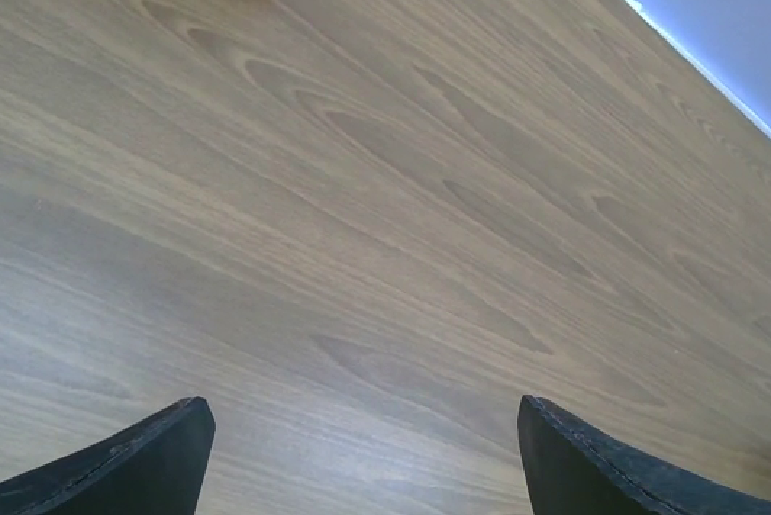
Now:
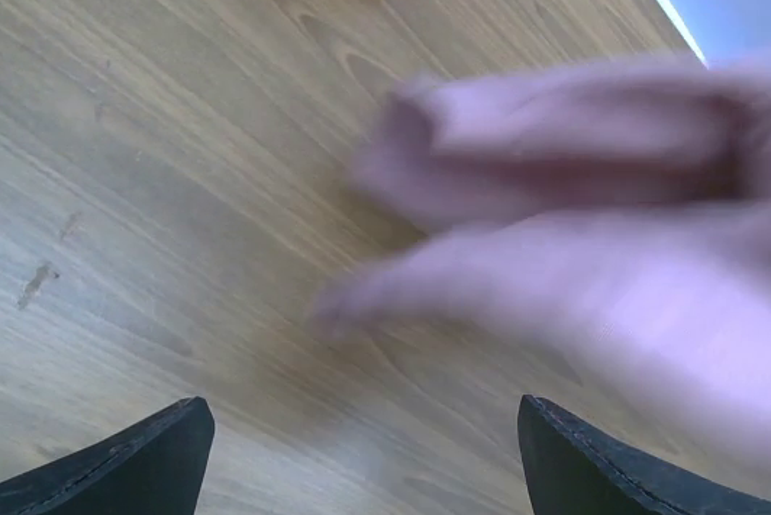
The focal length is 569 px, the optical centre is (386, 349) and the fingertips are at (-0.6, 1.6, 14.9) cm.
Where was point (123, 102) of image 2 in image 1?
[13, 152]
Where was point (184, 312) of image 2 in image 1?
[114, 354]
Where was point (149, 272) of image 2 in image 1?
[70, 320]
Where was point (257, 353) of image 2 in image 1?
[197, 382]
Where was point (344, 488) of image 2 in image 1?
[314, 502]
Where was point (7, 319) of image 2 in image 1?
out of view
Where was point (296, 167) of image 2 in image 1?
[209, 186]
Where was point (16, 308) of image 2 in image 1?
out of view
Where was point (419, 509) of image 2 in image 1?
[397, 510]
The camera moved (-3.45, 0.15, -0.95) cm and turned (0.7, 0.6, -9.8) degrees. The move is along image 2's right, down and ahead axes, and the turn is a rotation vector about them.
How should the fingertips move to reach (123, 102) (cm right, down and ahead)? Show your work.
Same point in image 1: (13, 152)
Lens distortion: small
With the camera's turn undone = (13, 152) rotated by (-0.7, -0.6, 9.8) degrees = (45, 97)
Parallax in x = 45 − 123 = -78 px
Pixels from centre = 45 − 386 = -341 px
Depth = (focal length × move right − pixels from centre × move ahead) ÷ parallax = (569 × (-3.45) − (-341) × (-0.95)) ÷ (-78) = (-1963.05 − 323.95) ÷ (-78) = -2287 ÷ (-78) = 29.3 cm
Right of the camera ≈ -13.7 cm
Down from the camera ≈ -12.8 cm
From the fingertips = (right, down, depth) − fingertips = (-13.7, -12.8, 29.3) − (-0.6, 1.6, 14.9) = (-13.1, -14.4, 14.4) cm
If I closed now, would that point be between the fingertips? no
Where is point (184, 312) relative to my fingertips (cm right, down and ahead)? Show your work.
Same point in image 1: (114, 354)
Lens distortion: small
With the camera's turn undone = (114, 354) rotated by (-0.7, -0.6, 9.8) degrees = (109, 314)
Parallax in x = 109 − 184 = -75 px
Pixels from centre = 109 − 386 = -277 px
Depth = (focal length × move right − pixels from centre × move ahead) ÷ parallax = (569 × (-3.45) − (-277) × (-0.95)) ÷ (-75) = (-1963.05 − 263.15) ÷ (-75) = -2226.2 ÷ (-75) = 29.7 cm
Right of the camera = (x − centre x) × depth ÷ focal length = (184 − 386) × 29.7 ÷ 569 = -10.5 cm
Down from the camera = (y − centre y) × depth ÷ focal length = (312 − 349) × 29.7 ÷ 569 = -1.9 cm
From the fingertips = (right, down, depth) − fingertips = (-10.5, -1.9, 29.7) − (-0.6, 1.6, 14.9) = (-9.9, -3.5, 14.8) cm
If I closed now, would that point be between the fingertips? no
